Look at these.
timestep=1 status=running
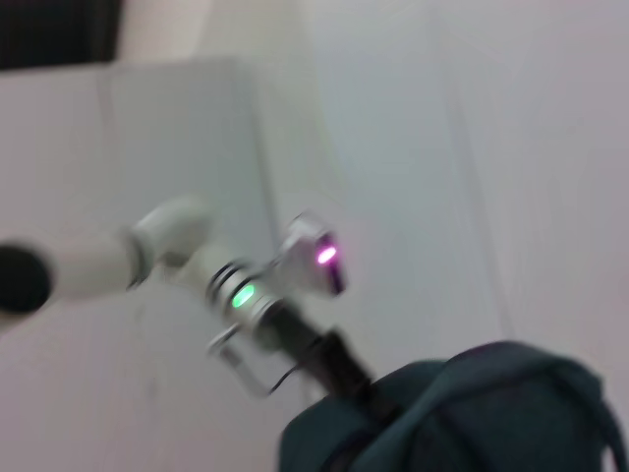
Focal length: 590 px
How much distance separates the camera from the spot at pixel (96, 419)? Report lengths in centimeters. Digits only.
103.0

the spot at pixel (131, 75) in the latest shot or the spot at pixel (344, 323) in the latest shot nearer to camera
spot at pixel (344, 323) in the latest shot

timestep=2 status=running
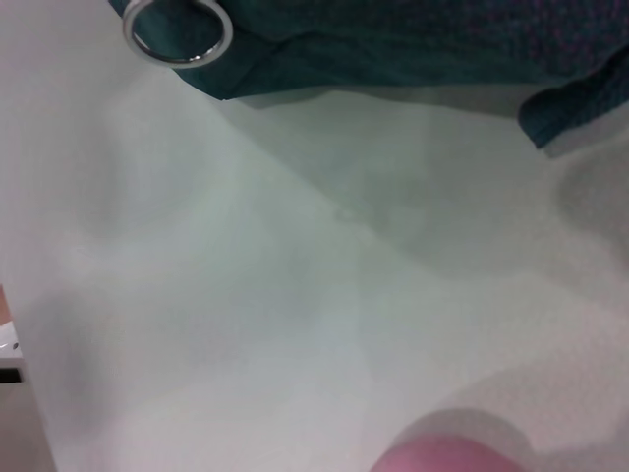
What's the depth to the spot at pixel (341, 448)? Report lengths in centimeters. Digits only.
22.1

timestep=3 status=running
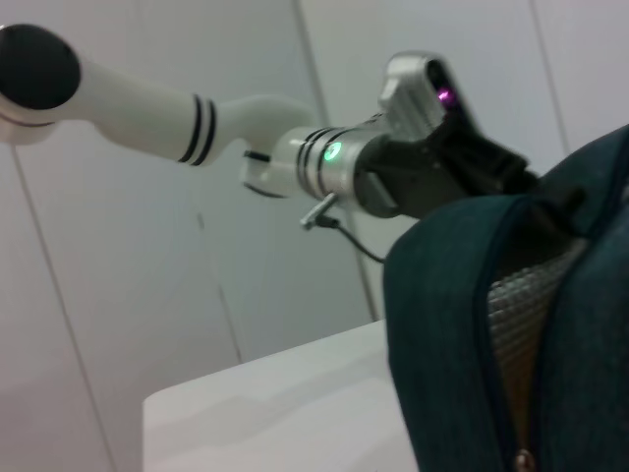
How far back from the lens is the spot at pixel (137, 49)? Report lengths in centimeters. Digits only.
135.8

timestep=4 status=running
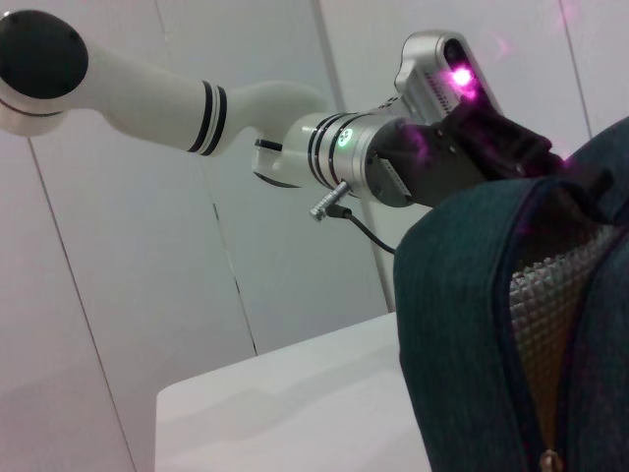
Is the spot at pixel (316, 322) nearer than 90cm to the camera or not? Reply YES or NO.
NO

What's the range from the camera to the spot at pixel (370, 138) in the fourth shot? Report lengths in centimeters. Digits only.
42.2

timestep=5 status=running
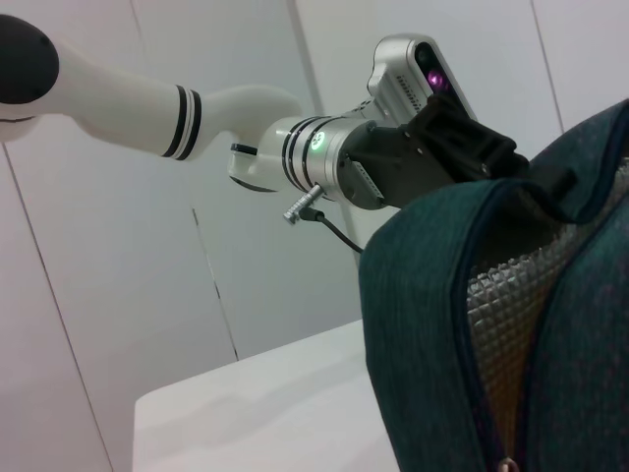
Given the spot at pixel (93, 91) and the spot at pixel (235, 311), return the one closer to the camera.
spot at pixel (93, 91)

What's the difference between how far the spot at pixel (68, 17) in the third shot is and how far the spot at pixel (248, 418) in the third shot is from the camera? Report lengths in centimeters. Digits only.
75.2

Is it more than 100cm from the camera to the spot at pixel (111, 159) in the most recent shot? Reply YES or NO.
YES

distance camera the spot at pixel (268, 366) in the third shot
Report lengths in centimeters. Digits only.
72.5

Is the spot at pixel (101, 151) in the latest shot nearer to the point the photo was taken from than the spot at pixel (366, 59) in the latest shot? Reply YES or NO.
NO

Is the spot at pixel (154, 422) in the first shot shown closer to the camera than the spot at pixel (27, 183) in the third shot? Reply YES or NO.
YES

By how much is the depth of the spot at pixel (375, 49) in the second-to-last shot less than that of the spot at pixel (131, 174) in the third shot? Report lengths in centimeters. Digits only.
28.1

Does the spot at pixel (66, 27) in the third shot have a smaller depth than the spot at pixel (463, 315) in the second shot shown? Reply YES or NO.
NO

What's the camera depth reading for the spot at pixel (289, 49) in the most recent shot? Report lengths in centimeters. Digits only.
136.9

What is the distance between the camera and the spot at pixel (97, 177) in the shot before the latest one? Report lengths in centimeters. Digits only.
139.8

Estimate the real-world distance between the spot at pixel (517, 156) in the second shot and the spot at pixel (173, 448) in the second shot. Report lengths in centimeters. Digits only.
17.4

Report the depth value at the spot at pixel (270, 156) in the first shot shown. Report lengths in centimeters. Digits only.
116.4

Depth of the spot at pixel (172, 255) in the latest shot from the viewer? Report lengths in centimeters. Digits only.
142.5

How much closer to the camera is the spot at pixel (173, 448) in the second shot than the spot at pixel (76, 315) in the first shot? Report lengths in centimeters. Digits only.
81.9

